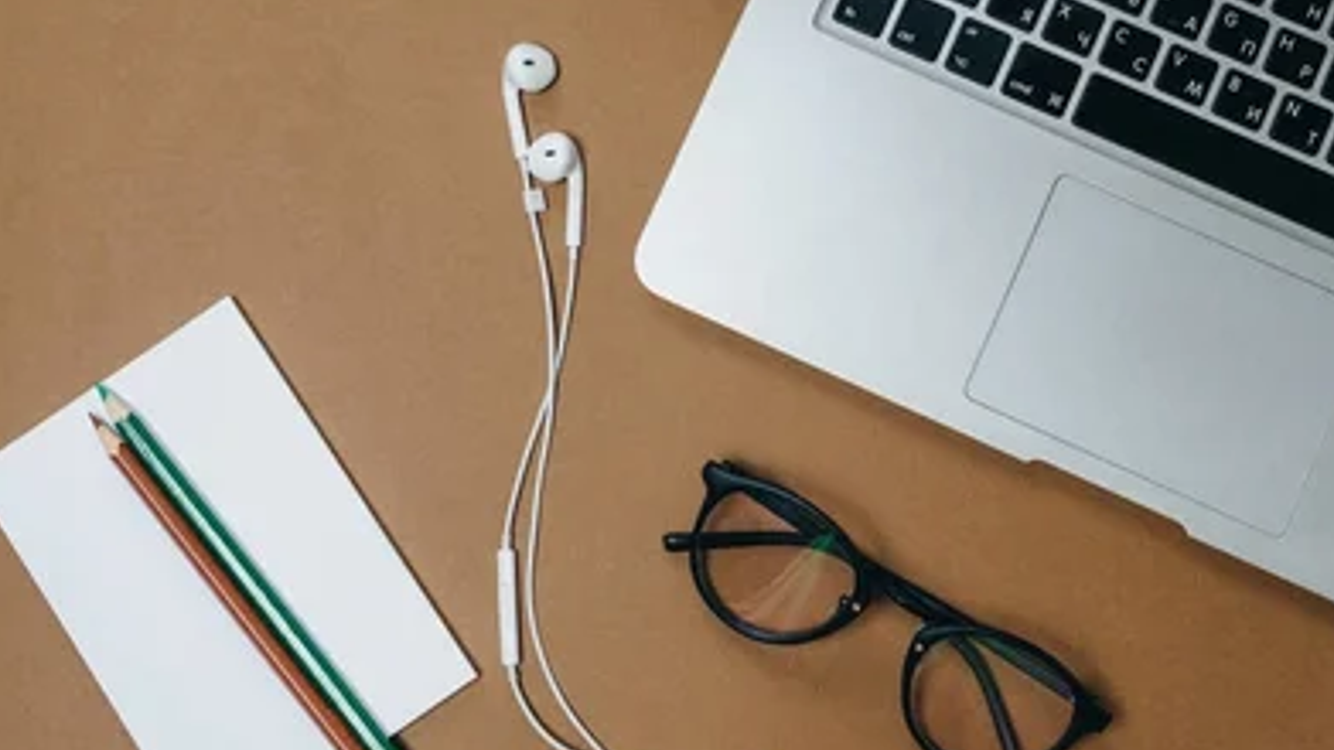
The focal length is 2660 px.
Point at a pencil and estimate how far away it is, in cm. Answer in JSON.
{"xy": [271, 646], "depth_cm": 83.7}
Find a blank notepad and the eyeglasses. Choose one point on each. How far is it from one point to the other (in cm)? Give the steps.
Blank notepad: pixel (168, 601), depth ≈ 85.3 cm
Eyeglasses: pixel (950, 649), depth ≈ 83.8 cm
Offset in the image plane ≈ 24.9 cm
Depth offset = 85.3 − 83.8 = 1.5 cm
Total distance = √(offset in the image plane² + depth offset²) = √(24.9² + 1.5²) = 24.9 cm
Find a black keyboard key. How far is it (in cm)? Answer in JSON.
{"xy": [1219, 158], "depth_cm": 81.7}
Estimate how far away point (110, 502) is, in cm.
85.9
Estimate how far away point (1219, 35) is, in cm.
81.8
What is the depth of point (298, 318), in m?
0.860
